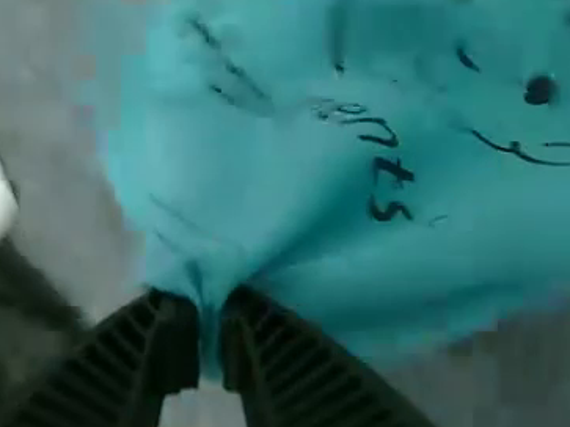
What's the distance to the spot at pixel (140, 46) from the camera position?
27.2 centimetres.
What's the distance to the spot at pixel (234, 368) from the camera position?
12.0 centimetres.
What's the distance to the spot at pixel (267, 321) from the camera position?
11.9 centimetres.
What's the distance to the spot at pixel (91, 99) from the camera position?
27.2 centimetres.
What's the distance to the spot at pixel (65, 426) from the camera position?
9.3 centimetres.
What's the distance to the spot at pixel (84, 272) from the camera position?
26.9 centimetres.
